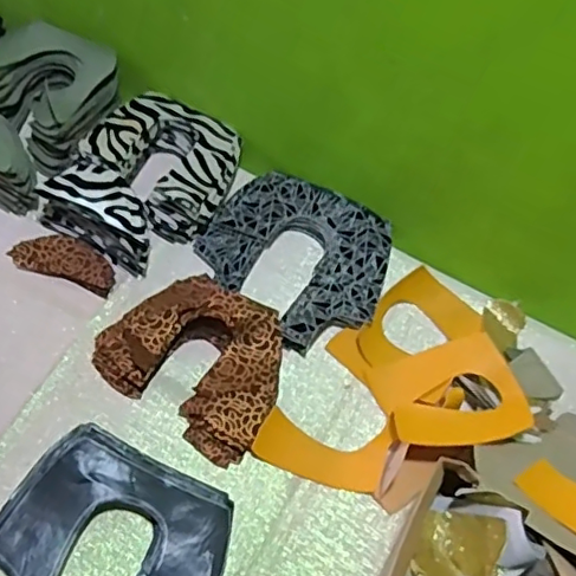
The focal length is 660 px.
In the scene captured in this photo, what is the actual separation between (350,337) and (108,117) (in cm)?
36.6

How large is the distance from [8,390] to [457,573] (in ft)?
1.40

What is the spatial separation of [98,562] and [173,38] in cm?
53.8

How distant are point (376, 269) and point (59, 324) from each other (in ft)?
1.10

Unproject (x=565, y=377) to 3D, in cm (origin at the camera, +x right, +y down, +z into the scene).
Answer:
(28.2, 9.8, 72.7)

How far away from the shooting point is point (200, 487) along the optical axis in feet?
1.85

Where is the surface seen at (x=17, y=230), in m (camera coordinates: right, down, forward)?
(-0.296, -0.062, 0.699)

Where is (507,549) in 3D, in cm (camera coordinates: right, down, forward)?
(16.0, 19.6, 49.8)

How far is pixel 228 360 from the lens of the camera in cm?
63.1

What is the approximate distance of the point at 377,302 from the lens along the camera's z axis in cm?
71.1

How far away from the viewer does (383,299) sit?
0.72 meters

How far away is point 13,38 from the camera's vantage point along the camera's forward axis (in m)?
0.78

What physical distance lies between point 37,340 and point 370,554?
0.38 metres

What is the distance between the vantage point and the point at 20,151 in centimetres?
69.8

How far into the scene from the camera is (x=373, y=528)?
59.8cm

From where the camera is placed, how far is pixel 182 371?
64.4 cm

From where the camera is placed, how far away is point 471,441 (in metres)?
0.60

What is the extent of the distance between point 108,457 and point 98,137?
36.1cm
